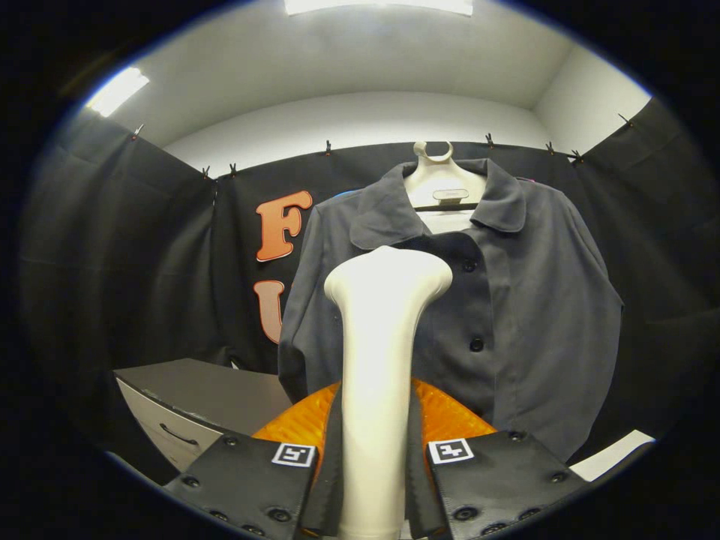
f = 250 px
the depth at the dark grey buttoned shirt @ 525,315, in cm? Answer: 23.0 centimeters
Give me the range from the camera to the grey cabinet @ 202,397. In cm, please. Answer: 35.8 centimeters
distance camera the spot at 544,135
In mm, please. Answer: 1103 millimeters
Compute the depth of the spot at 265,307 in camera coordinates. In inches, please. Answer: 41.2 inches
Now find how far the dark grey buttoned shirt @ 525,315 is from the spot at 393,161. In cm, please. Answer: 103.8 centimeters
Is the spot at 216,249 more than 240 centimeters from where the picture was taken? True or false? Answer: false
